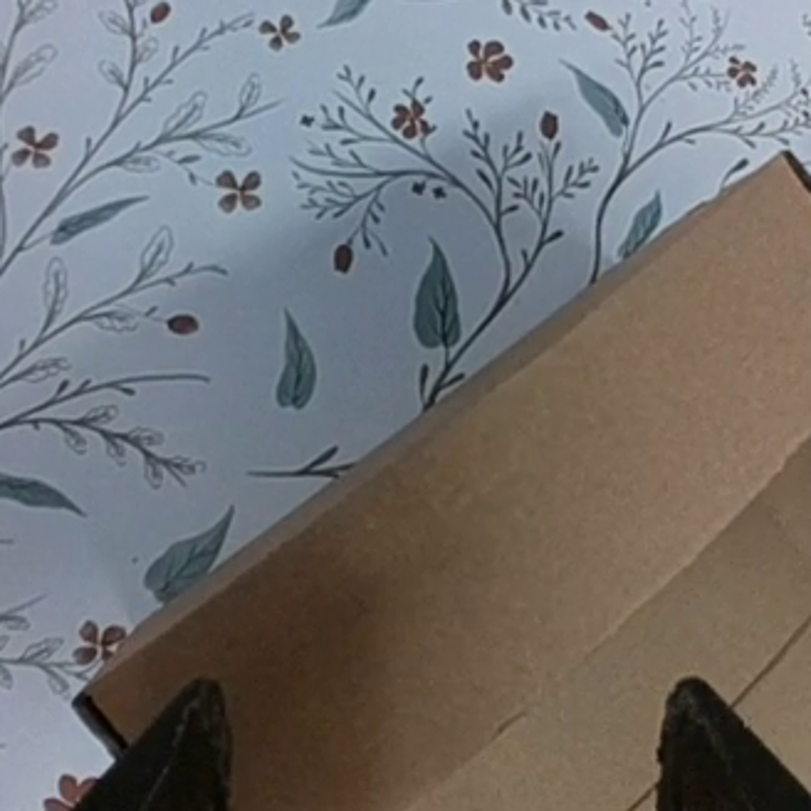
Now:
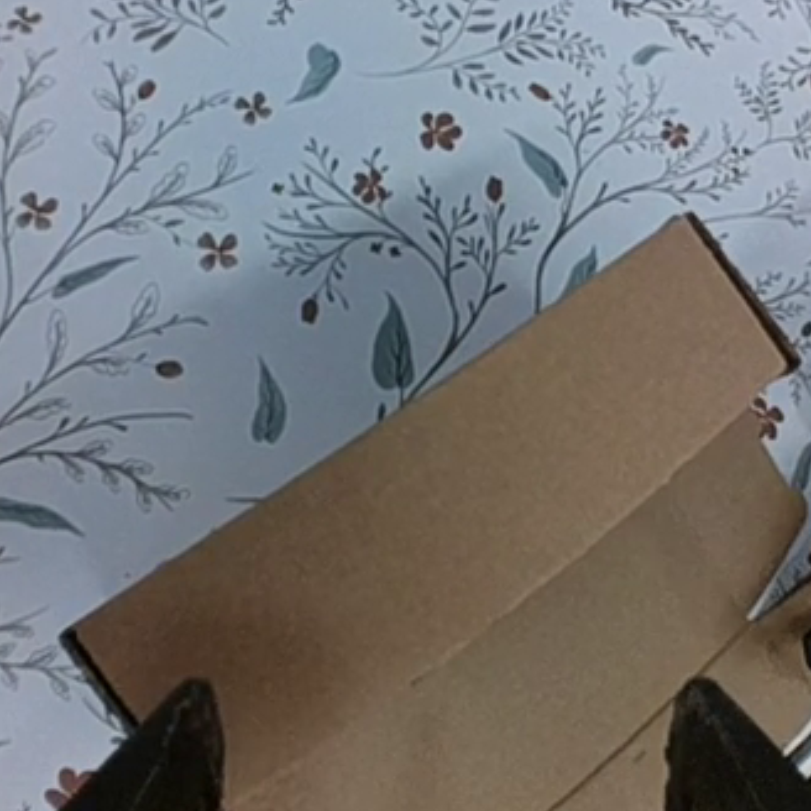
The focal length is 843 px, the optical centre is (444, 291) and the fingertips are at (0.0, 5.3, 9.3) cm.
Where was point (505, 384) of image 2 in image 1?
[594, 362]
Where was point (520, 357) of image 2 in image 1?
[610, 329]
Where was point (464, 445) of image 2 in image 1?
[550, 441]
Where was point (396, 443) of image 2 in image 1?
[471, 444]
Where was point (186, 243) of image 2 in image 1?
[203, 182]
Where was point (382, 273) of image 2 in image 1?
[424, 216]
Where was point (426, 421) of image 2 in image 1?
[505, 414]
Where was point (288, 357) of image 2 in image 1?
[318, 311]
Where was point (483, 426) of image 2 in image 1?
[570, 416]
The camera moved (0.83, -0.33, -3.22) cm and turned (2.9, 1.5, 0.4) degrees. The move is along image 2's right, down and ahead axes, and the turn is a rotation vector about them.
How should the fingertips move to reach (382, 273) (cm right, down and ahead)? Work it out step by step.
In image 1: (424, 216)
Lens distortion: small
Corrected for the turn = (424, 216) rotated by (-2.9, -1.5, -0.4) degrees = (402, 259)
Parallax in x = 402 - 382 = 20 px
Pixels from centre = 402 - 444 = -42 px
Depth = (focal length * move right - pixels from centre * move ahead) / parallax = (843 * 0.83 - (-42) * (-3.22)) / 20 = (699.69 - 135.24) / 20 = 564.45 / 20 = 28.2 cm
Right of the camera = (x - centre x) * depth / focal length = (382 - 444) * 28.2 / 843 = -2.1 cm
Down from the camera = (y - centre y) * depth / focal length = (273 - 291) * 28.2 / 843 = -0.6 cm
From the fingertips = (right, down, depth) - fingertips = (-2.1, -0.6, 28.2) - (0.0, 5.3, 9.3) = (-2.1, -5.9, 18.9) cm
Between the fingers? no
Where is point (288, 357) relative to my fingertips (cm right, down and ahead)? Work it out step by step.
In image 1: (318, 311)
Lens distortion: small
Corrected for the turn = (318, 311) rotated by (-2.9, -1.5, -0.4) degrees = (295, 355)
Parallax in x = 295 - 288 = 7 px, too small to triangulate
Depth by eye ~ 26.6 cm
Right of the camera = (x - centre x) * depth / focal length = (288 - 444) * 26.6 / 843 = -4.9 cm
Down from the camera = (y - centre y) * depth / focal length = (357 - 291) * 26.6 / 843 = 2.1 cm
From the fingertips = (right, down, depth) - fingertips = (-4.9, 2.1, 26.6) - (0.0, 5.3, 9.3) = (-4.9, -3.2, 17.3) cm
Between the fingers? no
